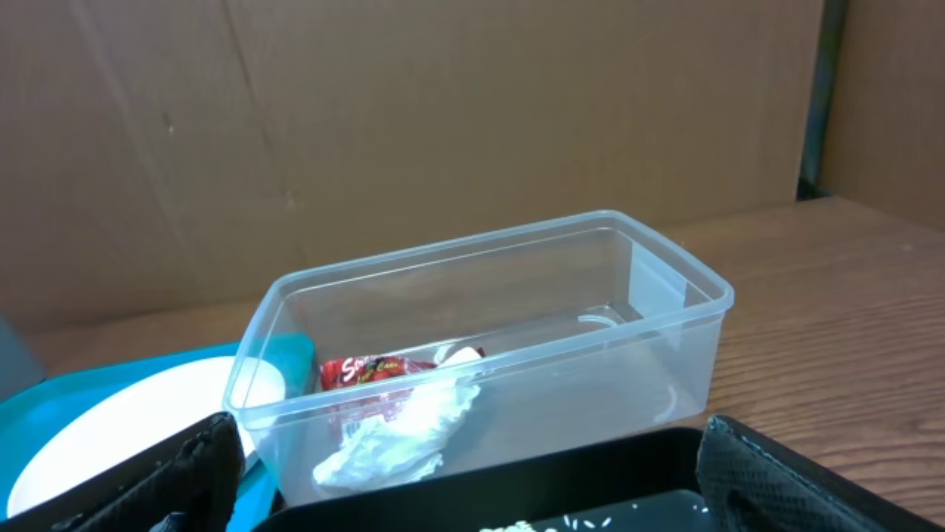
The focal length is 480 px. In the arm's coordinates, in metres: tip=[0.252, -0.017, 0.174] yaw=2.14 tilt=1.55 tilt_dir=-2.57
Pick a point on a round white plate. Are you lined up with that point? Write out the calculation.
Round white plate: at (174, 398)
Going straight down, the gripper lands: below the image
Error right in the image: about -0.291 m
Error up in the image: about 0.255 m
Image right, in the arm's axes = (cos(yaw), sin(yaw)) = (cos(2.14), sin(2.14)) = (-0.539, 0.842)
Image up, in the arm's axes = (-sin(yaw), cos(yaw)) = (-0.842, -0.539)
Move = error right * image right + error up * image up = -0.291 * (-0.539, 0.842) + 0.255 * (-0.842, -0.539) = (-0.058, -0.382) m
Goal = tip + move = (0.252, -0.017) + (-0.058, -0.382) = (0.194, -0.399) m
Distance to move = sqrt((-0.058)^2 + (-0.382)^2) = 0.386 m
Lined up (within 0.02 m)? 0.386 >= 0.02, so no
